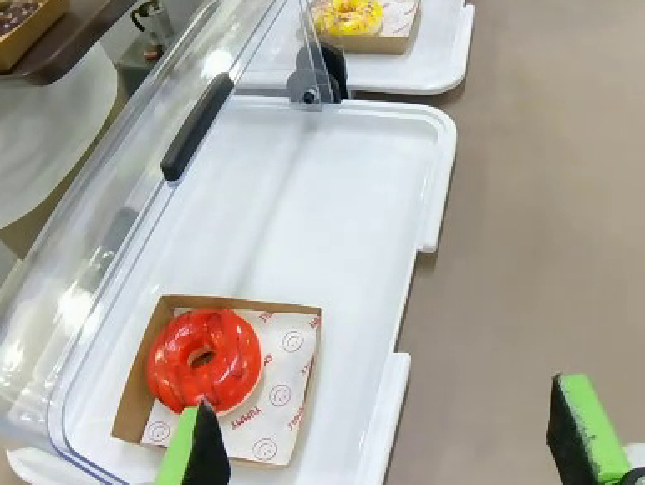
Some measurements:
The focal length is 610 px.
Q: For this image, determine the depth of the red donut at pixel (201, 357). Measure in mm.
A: 459
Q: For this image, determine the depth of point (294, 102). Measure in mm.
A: 624
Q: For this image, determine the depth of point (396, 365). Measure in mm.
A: 438
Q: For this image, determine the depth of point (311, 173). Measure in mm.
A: 599
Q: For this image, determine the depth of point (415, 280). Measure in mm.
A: 510
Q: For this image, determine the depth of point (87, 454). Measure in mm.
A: 438
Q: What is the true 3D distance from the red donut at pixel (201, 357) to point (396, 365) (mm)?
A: 150
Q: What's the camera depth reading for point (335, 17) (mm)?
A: 721
